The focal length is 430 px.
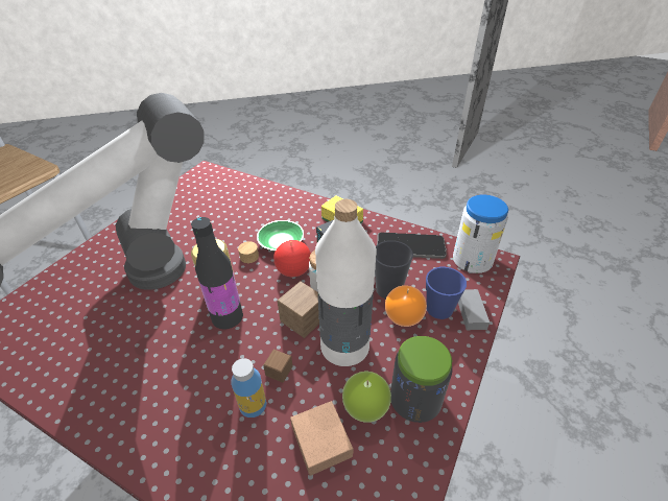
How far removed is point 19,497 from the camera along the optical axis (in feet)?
4.130

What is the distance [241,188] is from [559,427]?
1.257 m

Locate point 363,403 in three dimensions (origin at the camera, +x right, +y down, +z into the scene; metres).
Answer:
(0.043, 0.224, 0.625)

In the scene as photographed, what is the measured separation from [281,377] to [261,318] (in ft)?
0.485

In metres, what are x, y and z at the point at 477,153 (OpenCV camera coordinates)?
(0.906, -0.609, 2.700)

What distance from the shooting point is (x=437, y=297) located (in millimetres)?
768

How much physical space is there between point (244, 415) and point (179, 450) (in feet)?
0.343

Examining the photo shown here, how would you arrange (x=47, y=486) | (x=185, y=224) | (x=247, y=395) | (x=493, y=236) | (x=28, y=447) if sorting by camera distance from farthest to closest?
1. (x=28, y=447)
2. (x=47, y=486)
3. (x=185, y=224)
4. (x=493, y=236)
5. (x=247, y=395)

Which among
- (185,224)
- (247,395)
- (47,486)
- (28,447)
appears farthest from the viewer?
(28,447)

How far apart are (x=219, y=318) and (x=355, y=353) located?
25.8cm

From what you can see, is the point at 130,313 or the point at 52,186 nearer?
the point at 52,186

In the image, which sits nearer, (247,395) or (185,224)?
(247,395)

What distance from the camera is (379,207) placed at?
229.6 centimetres

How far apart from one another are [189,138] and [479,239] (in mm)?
571

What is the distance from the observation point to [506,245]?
6.734 feet

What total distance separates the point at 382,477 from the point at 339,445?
0.075 m

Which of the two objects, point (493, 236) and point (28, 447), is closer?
point (493, 236)

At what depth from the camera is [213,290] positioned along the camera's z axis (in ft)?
2.401

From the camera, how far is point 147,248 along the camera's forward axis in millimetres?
821

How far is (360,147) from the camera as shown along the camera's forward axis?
2.778 m

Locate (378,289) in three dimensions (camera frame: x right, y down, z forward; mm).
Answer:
(88, 78, 851)

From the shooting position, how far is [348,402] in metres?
0.638

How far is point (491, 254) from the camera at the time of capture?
86.5 centimetres
